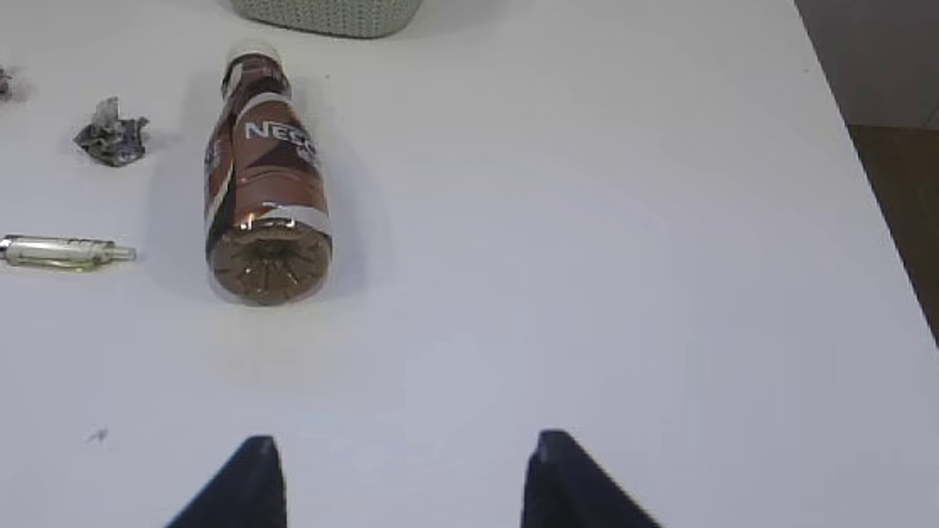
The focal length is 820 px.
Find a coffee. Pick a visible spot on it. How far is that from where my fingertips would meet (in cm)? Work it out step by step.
Where the fingertips would meet: at (401, 456), depth ≈ 12.1 cm
Coffee: at (263, 181), depth ≈ 37.4 cm
Forward = object depth - fingertip depth = 37.4 - 12.1 = 25.3 cm
Right of the fingertips ≈ -6.5 cm
Down from the fingertips ≈ -7.2 cm
Straight-line distance = √(forward² + right² + down²) = √(25.3² + (-6.5)² + (-7.2)²) = 27.1 cm
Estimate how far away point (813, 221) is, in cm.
46.1
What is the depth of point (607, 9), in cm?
58.1
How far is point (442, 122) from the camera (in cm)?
49.5
